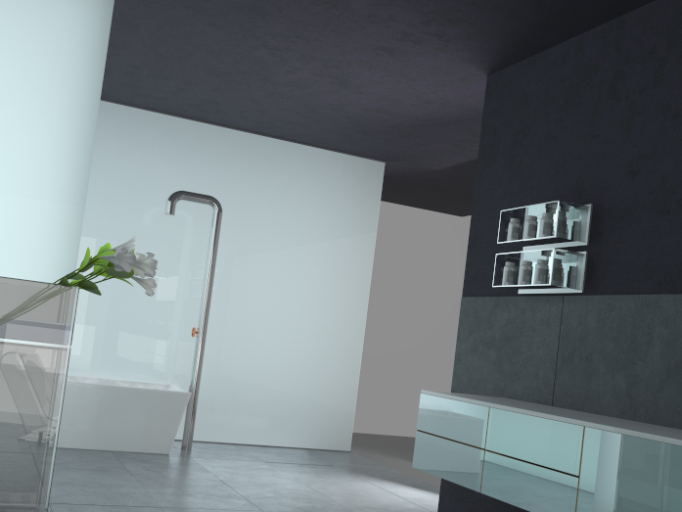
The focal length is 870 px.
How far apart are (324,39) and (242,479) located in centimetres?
398

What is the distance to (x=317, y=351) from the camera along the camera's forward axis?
10.9 meters

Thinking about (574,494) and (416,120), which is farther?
(416,120)

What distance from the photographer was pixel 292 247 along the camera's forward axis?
10842 millimetres

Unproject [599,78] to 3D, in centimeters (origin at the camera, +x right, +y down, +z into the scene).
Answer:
(180, -124, 606)

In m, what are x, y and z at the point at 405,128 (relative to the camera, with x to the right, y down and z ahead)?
(0.71, -1.40, 9.62)

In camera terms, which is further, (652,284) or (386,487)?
(386,487)

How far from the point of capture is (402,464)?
10504 mm

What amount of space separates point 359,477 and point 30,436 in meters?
4.36

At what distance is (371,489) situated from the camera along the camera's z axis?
8.18 meters

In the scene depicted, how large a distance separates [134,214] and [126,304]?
1042mm

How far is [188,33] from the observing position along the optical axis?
7.49 m

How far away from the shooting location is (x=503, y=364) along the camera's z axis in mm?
6555

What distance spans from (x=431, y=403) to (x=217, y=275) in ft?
16.4

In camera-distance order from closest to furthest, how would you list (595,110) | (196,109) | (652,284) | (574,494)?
(574,494) < (652,284) < (595,110) < (196,109)

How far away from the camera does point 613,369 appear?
539 centimetres

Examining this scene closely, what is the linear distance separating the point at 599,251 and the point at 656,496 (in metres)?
2.18

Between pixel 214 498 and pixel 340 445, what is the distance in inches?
166

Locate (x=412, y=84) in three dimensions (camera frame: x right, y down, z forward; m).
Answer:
(0.66, -1.57, 8.05)

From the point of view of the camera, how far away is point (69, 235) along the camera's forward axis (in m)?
6.17

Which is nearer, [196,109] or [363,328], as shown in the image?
[196,109]

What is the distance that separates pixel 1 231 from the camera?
6.00 m

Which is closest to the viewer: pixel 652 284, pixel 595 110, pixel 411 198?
pixel 652 284
